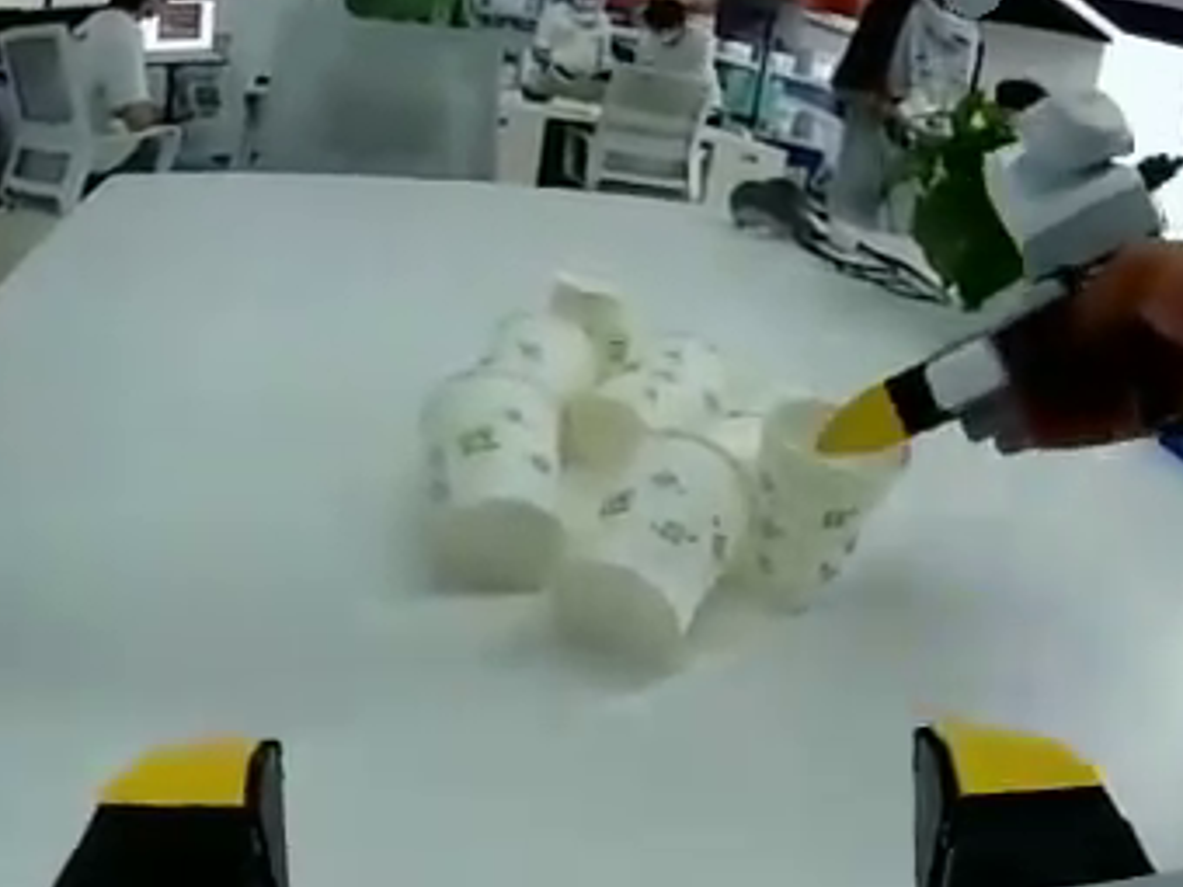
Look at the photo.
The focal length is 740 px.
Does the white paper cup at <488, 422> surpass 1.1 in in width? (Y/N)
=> Y
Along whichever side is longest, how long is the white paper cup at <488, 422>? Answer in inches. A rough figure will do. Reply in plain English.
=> I'd put the white paper cup at <488, 422> at 4 in.
